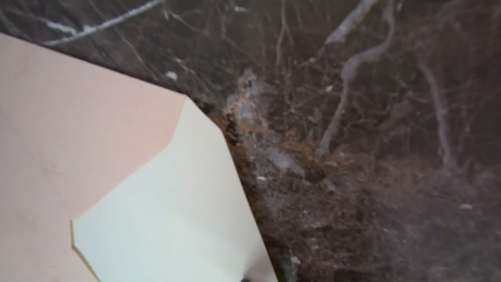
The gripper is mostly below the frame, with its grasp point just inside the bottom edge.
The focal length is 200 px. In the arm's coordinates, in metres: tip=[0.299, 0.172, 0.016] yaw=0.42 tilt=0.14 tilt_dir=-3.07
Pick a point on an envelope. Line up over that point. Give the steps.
Envelope: pixel (105, 153)
Where the gripper would land: (270, 269)
Offset right in the picture ~ -0.072 m
Offset up in the picture ~ 0.051 m
Picture right, in the arm's axes = (cos(yaw), sin(yaw)) = (cos(0.42), sin(0.42)) = (0.913, 0.408)
Picture up, in the arm's axes = (-sin(yaw), cos(yaw)) = (-0.408, 0.913)
Move = offset right * picture right + offset up * picture up = -0.072 * (0.913, 0.408) + 0.051 * (-0.408, 0.913) = (-0.087, 0.017) m
New position = tip + move = (0.299, 0.172) + (-0.087, 0.017) = (0.212, 0.189) m
Length of the move = sqrt((-0.087)**2 + 0.017**2) = 0.089 m
Lined up to begin with (within 0.02 m)? 0.089 >= 0.02, so no
